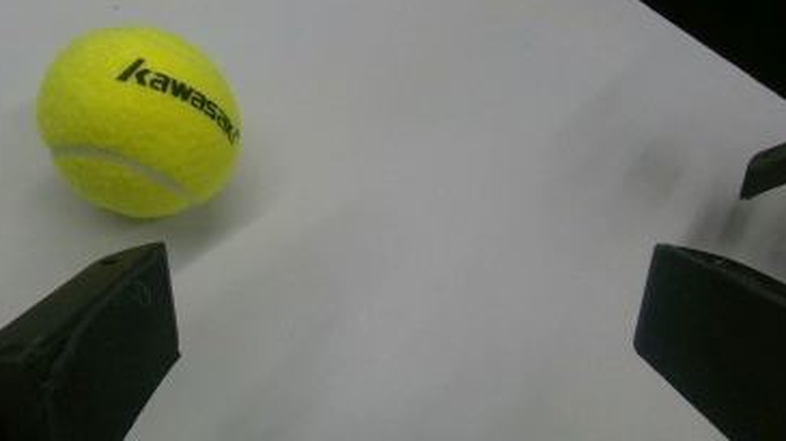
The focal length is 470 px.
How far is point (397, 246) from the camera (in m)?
0.217
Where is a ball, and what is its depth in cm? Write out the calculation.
Position in the image: (136, 121)
Edges: (55, 165), (222, 76)
Apparent span = sqrt((222 - 55)^2 + (165 - 76)^2) = 189 px
Actual span: about 6.2 cm
Depth = focal length * actual span / apparent span = 470 * 6.2 / 189 = 15.4 cm
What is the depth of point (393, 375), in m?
0.186
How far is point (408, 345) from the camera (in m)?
0.194
